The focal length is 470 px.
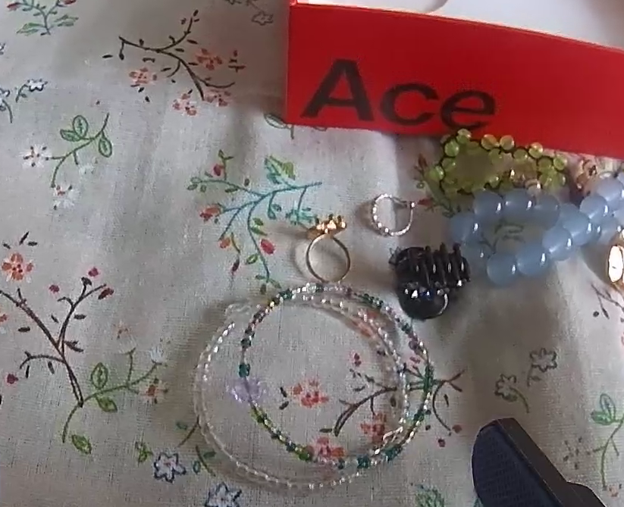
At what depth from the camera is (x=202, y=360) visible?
164 millimetres

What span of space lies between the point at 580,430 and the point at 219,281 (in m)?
0.126

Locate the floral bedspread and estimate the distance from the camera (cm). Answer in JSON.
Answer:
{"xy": [9, 201], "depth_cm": 17.8}

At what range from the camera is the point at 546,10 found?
210 millimetres

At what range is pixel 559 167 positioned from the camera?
0.656ft

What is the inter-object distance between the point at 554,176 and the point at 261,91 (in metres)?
0.121

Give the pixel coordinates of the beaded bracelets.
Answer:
[312, 391]

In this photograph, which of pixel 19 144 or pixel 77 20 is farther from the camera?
pixel 77 20

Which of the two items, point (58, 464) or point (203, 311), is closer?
point (58, 464)

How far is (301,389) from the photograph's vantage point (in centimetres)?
16.3

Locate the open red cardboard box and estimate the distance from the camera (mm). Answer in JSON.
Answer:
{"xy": [502, 80], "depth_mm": 186}

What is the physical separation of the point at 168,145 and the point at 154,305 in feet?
0.209

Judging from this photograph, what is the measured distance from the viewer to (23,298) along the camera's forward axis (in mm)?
163

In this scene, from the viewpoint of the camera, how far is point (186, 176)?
0.194 metres

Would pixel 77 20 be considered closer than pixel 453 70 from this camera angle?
No

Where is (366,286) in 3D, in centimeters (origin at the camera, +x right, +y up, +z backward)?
(1.8, -1.1, -18.6)

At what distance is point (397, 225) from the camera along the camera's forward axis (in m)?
0.200

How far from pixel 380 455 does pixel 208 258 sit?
0.084 m

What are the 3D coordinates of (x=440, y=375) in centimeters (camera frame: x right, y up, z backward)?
(4.2, -3.9, -17.4)

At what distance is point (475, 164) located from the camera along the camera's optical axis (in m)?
0.208
